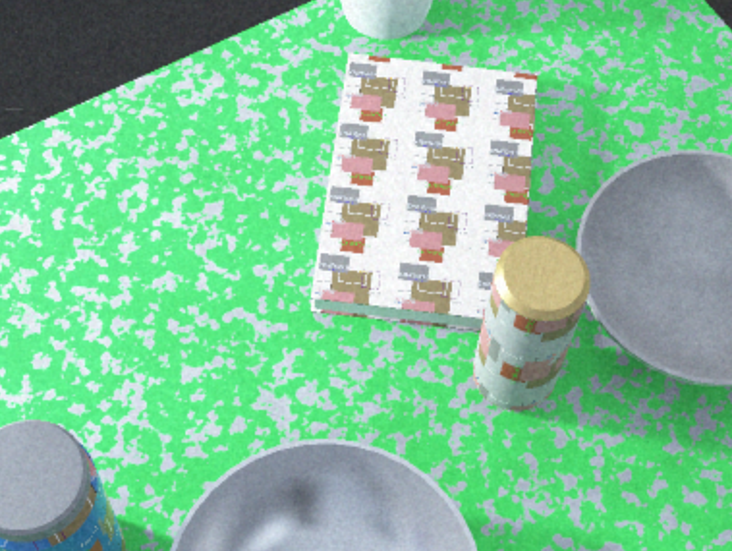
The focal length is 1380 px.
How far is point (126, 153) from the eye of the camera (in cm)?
94.3

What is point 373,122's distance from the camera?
937mm

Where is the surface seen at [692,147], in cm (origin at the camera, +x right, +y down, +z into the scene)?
(22.8, -8.9, 95.9)

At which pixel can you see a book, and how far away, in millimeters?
[423, 190], 913 millimeters

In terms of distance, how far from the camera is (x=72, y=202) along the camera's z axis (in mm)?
924

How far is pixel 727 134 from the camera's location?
965 millimetres

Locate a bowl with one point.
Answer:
(709, 267)

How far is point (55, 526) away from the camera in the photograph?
0.676 meters

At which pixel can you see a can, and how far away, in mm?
[530, 321], 750 mm

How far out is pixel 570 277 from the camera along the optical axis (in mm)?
754

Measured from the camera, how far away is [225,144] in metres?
0.949

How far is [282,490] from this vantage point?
2.652ft

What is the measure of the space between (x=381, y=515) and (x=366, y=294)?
0.471ft

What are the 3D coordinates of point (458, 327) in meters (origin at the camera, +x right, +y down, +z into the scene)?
(0.060, 0.034, 0.886)
